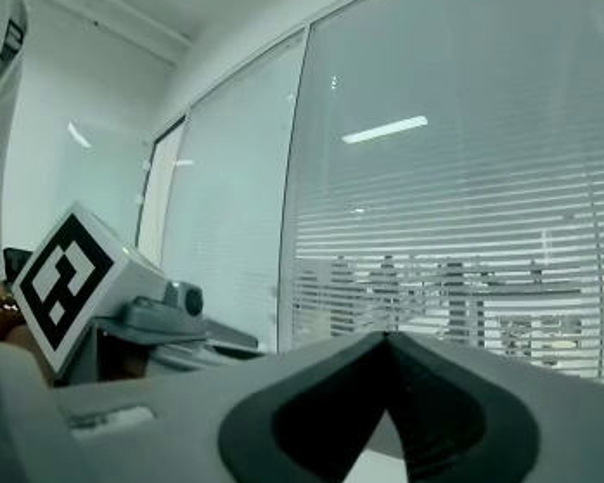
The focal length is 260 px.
> Find the depth of the point at 257,310.
98.5cm from the camera.
> Find the depth of the point at 144,146.
265.8cm from the camera.
> Find the depth of the point at 295,341.
83.4cm from the camera.
> Find the depth of the point at 359,264.
68.8cm from the camera.
> Find the depth of the point at 255,142.
113.7cm from the camera.
> Find the depth of the point at 585,319.
30.3cm from the camera.
